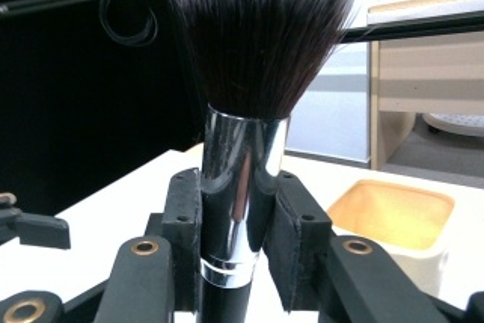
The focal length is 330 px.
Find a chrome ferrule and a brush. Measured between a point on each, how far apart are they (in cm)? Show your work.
Chrome ferrule: pixel (245, 142), depth ≈ 7.7 cm
Brush: pixel (264, 36), depth ≈ 6.4 cm
Offset in the image plane ≈ 2.0 cm
Depth offset = 7.7 - 6.4 = 1.3 cm
Straight-line distance = √(offset in the image plane² + depth offset²) = √(2.0² + 1.3²) = 2.4 cm
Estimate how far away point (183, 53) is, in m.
1.603
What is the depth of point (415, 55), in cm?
122.0
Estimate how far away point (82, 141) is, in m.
1.433
